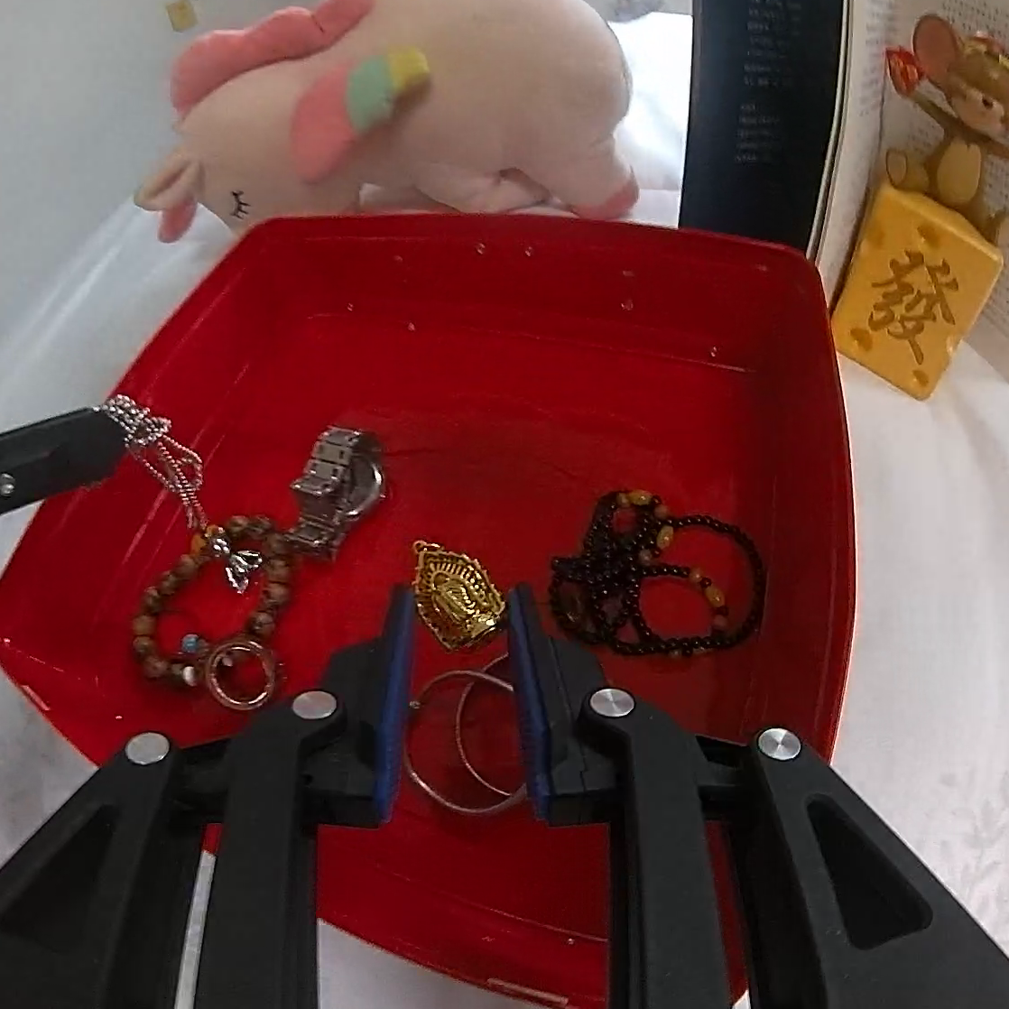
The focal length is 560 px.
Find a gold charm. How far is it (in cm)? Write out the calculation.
Location: (458, 601)
Endpoints: (421, 542), (482, 641)
Size in pixels = sqrt((482 - 421)**2 + (641 - 542)**2) = 116 px
True size ~ 2.7 cm
Depth = focal length * true size / size in pixels = 560 * 2.7 / 116 = 13.0 cm
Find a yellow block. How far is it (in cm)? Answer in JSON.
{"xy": [913, 332], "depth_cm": 18.3}
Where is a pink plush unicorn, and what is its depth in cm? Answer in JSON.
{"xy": [477, 88], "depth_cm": 23.6}
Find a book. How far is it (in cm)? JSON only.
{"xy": [783, 145], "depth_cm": 17.5}
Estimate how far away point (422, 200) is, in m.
0.33
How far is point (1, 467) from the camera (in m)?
0.10
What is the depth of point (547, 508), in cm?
20.3
